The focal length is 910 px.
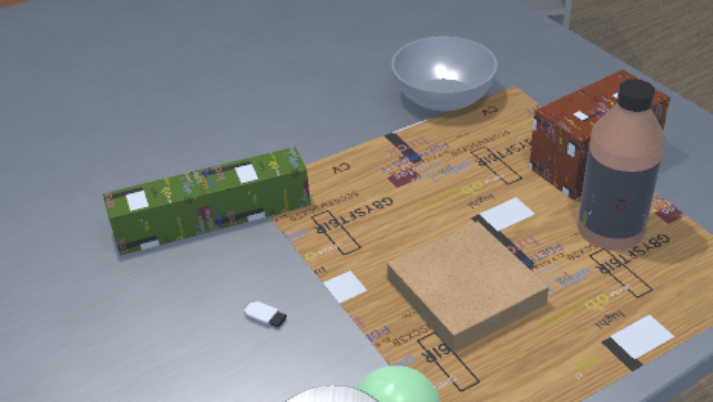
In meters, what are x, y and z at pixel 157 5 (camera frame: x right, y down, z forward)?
(-0.260, -0.255, 1.231)

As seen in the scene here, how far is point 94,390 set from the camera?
738 mm

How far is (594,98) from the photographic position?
89.3cm

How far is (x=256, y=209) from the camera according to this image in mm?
881

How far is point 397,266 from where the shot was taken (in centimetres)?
79.7

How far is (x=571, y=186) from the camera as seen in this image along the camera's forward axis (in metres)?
0.881

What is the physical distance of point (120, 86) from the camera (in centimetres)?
108.3

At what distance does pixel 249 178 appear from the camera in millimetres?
863

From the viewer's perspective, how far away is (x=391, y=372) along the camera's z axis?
2.134ft

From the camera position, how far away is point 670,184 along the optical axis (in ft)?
2.950

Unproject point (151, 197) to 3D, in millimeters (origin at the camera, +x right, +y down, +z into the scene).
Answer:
(-187, -3, 849)

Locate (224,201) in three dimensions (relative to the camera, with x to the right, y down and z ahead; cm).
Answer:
(-12.3, 0.1, 86.2)
